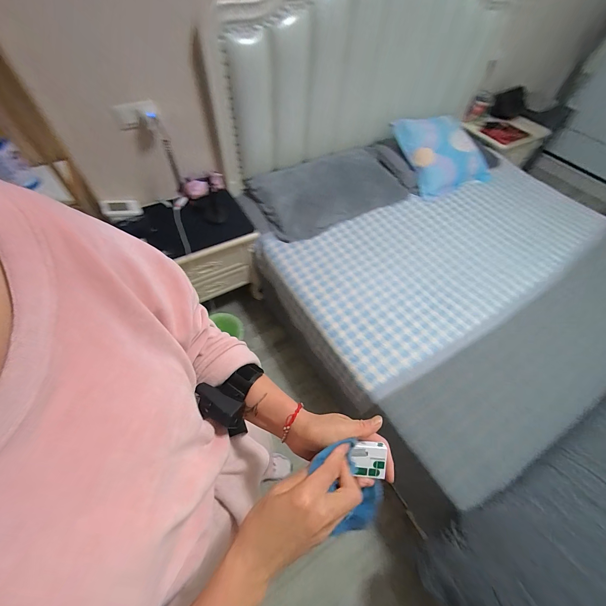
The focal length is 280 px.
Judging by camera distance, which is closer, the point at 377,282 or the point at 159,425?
the point at 159,425

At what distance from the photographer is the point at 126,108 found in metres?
1.007

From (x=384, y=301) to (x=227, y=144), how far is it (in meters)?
1.012

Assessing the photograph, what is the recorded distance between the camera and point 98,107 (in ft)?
3.274

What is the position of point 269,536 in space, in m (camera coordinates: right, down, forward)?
(-0.032, 0.223, 0.263)

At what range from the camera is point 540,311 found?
1.144 m

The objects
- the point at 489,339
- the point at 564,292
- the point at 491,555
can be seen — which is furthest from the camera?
the point at 564,292

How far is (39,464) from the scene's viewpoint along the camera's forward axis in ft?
0.517

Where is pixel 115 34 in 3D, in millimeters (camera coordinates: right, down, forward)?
(-503, -718, 740)

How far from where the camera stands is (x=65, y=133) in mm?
1044

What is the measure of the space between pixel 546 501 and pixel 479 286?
0.793 metres

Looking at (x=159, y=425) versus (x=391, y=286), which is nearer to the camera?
(x=159, y=425)

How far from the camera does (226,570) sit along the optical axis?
258mm

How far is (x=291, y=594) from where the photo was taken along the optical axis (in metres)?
0.951

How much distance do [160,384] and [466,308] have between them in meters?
1.187

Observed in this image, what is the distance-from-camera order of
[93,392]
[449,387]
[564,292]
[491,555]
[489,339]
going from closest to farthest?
[93,392]
[491,555]
[449,387]
[489,339]
[564,292]

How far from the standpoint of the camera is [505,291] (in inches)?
47.01

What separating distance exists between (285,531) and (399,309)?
3.184ft

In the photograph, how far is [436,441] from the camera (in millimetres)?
829

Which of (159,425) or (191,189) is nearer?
(159,425)

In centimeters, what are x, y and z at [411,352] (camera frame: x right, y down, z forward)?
(39.3, 17.9, 100.3)

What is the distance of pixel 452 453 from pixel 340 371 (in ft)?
1.359

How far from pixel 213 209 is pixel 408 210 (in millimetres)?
997
